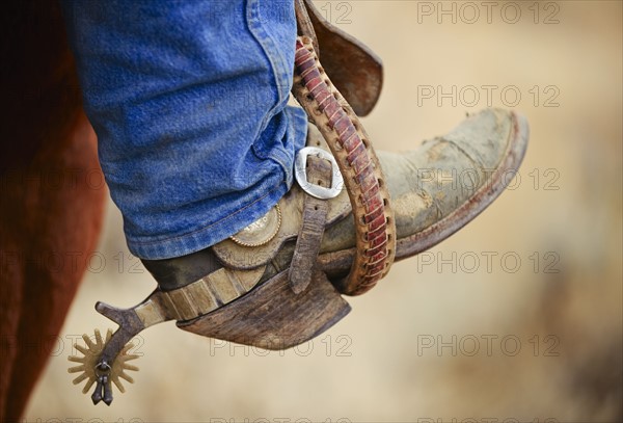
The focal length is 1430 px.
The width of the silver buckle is 33 mm.
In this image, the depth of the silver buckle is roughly 1096 mm.
